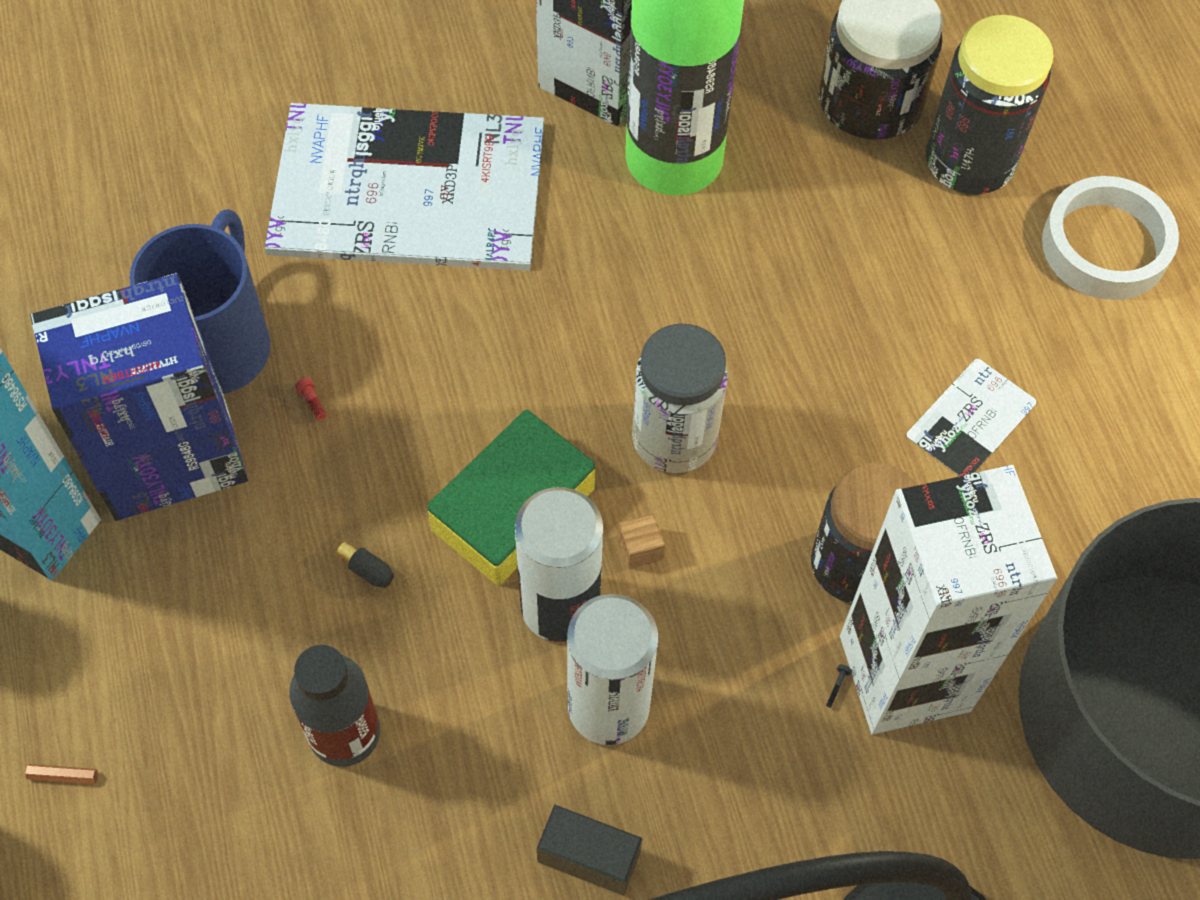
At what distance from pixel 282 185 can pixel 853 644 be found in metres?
0.550

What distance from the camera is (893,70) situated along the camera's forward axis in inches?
49.31

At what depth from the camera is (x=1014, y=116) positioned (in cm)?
121.4

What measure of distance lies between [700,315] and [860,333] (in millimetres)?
117

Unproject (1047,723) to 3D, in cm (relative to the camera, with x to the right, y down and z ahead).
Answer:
(27.7, 17.0, 105.6)

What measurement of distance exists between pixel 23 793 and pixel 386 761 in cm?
23.0

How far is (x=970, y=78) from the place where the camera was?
1.201 metres

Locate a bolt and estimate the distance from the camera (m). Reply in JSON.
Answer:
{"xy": [838, 683], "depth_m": 1.114}

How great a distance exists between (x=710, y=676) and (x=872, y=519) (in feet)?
0.509

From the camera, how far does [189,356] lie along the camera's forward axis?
3.422 ft

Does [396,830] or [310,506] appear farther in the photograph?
[310,506]

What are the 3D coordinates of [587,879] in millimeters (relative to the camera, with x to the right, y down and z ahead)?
(-8, 265, 1053)

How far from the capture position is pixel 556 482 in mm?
1143

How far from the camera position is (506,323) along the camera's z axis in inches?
49.00

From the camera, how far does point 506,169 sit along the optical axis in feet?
4.250

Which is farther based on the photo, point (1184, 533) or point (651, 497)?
point (651, 497)

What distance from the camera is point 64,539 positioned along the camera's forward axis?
1134mm

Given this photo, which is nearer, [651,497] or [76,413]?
[76,413]
